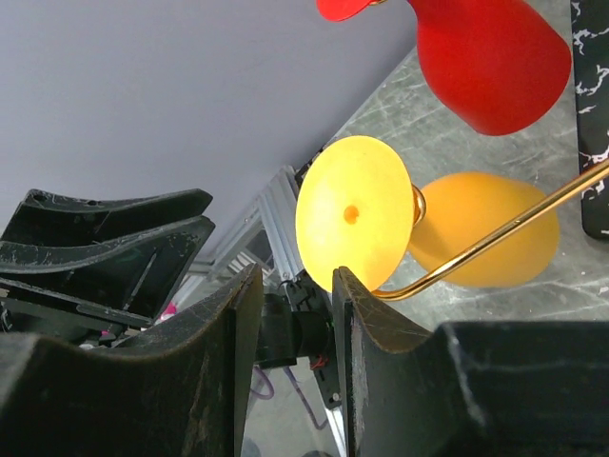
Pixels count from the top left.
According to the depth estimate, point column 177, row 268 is 253 mm from the camera.
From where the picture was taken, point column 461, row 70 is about 238 mm away.
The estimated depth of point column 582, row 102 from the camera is 340 mm.
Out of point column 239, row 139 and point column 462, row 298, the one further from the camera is point column 239, row 139.
